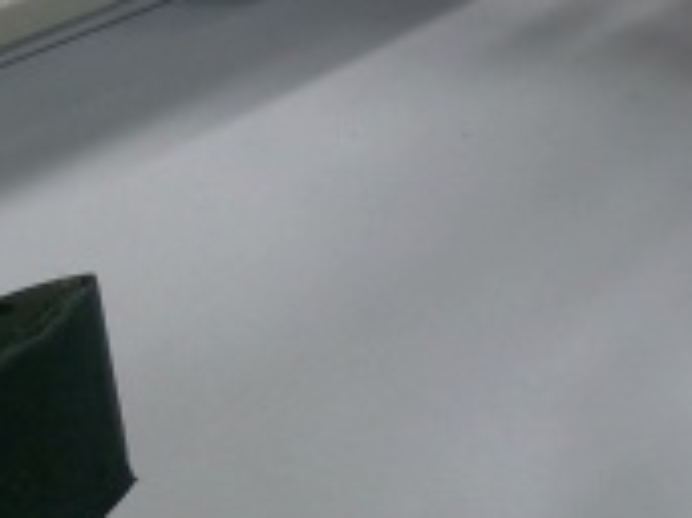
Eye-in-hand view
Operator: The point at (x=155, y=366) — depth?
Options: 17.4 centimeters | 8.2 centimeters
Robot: 17.4 centimeters
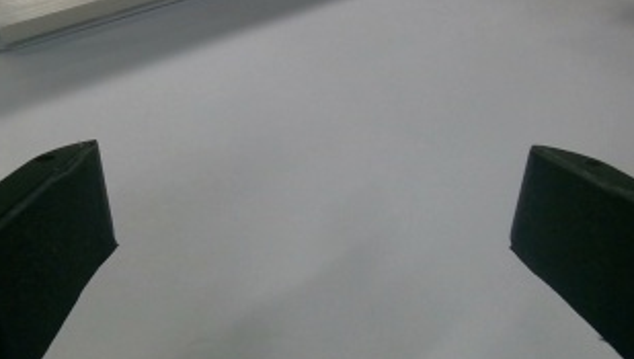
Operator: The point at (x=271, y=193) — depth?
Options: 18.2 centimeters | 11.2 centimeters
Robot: 18.2 centimeters
